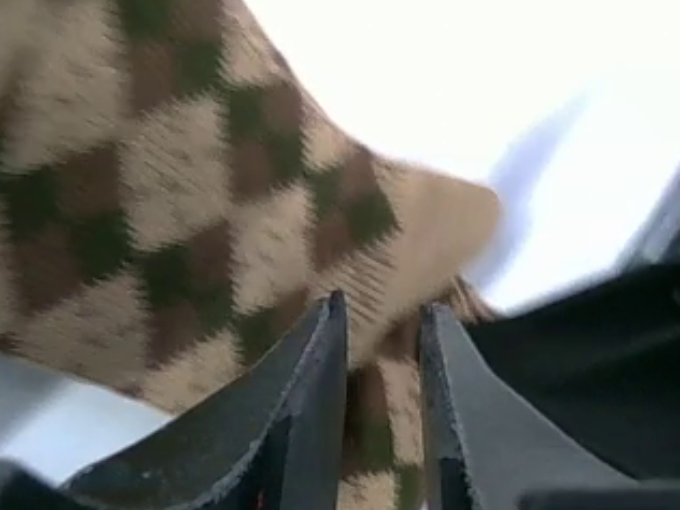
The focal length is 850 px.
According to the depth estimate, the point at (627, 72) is 13.9 inches from the camera.
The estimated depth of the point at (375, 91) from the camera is 8.6 inches.
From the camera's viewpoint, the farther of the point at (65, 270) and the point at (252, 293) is the point at (252, 293).
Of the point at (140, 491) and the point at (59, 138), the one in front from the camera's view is the point at (140, 491).
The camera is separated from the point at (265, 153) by 7.0 inches.
